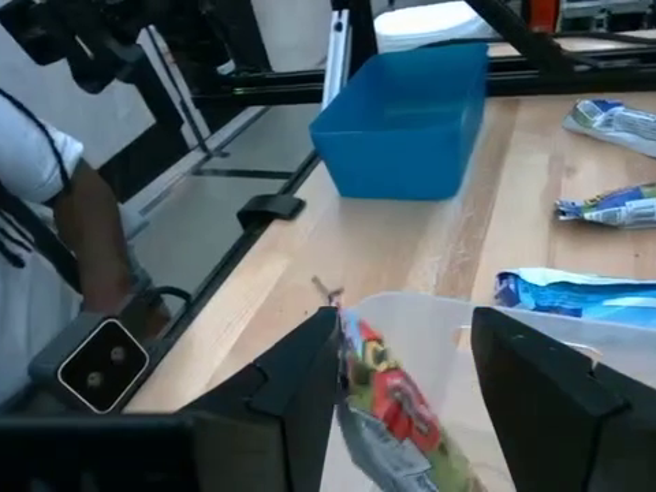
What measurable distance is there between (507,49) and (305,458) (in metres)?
0.56

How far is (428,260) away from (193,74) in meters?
0.48

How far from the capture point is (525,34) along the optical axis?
1.415ft

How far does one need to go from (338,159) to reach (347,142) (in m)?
0.02

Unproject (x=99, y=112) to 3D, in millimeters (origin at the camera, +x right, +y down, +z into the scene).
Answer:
(-1000, -585, 2037)

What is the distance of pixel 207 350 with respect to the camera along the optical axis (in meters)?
0.30

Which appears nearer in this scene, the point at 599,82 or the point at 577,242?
the point at 577,242

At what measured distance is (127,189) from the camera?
7.150 feet

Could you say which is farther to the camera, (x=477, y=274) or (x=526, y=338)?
(x=477, y=274)

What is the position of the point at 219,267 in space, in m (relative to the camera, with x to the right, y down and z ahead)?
(-0.086, 0.017, 0.363)

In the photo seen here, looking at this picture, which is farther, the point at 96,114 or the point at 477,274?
the point at 96,114

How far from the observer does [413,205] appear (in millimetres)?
362

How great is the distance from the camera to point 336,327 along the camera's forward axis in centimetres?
9.4

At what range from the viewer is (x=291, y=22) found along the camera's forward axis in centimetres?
330.5

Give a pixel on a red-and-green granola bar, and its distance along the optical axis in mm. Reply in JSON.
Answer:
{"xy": [383, 388], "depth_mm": 94}

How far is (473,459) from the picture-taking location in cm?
20.0

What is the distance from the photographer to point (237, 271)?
13.93 inches
